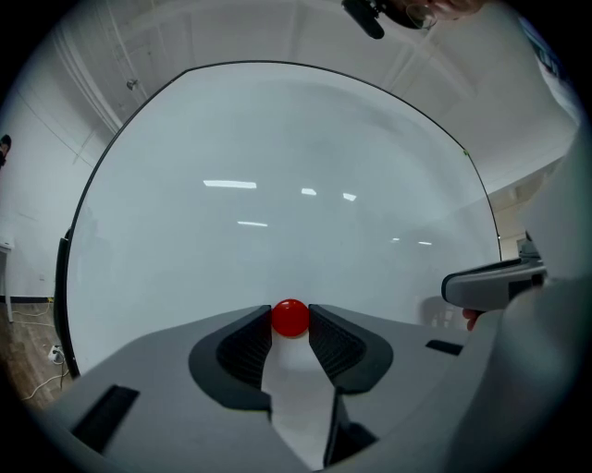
**At what distance from the camera does the whiteboard @ (278, 166) appear?**
5.5in.

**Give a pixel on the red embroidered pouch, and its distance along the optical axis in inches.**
Not in view.

